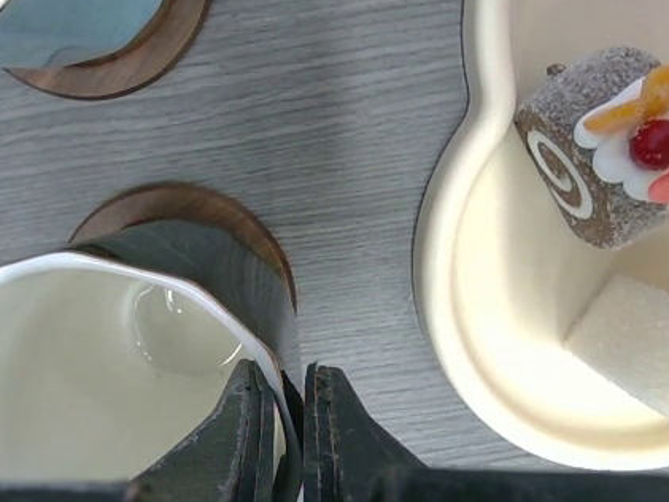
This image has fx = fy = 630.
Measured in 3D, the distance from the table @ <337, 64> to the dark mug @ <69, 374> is 5.3 inches.
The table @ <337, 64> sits 8.7 inches from the camera.
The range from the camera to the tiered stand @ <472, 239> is 8.9 inches.
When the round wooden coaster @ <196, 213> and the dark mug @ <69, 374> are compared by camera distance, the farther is the round wooden coaster.
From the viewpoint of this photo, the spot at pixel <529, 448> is 9.3 inches away.
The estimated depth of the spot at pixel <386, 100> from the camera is 8.9 inches.
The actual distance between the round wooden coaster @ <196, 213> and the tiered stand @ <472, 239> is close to 3.9 inches.
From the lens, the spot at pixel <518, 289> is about 9.3 inches away.
